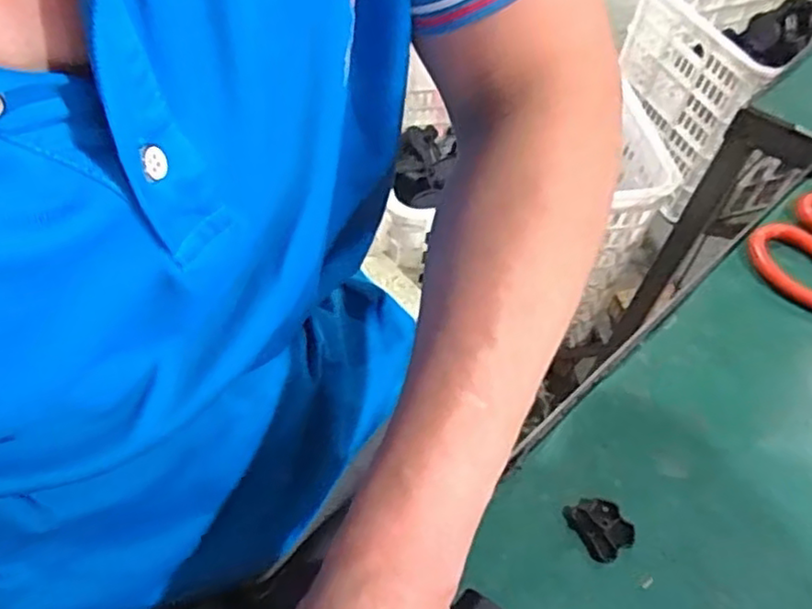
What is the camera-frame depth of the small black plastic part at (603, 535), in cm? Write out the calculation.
Edges: (568, 505), (611, 563)
Real size across the line of sight ≈ 3.9 cm
Size in the image = √((611 - 568)² + (563 - 505)²) = 72 px
Focal length ≈ 660 px
Distance from the camera = focal length × real size / size in the image = 660 × 3.9 / 72 = 35.8 cm
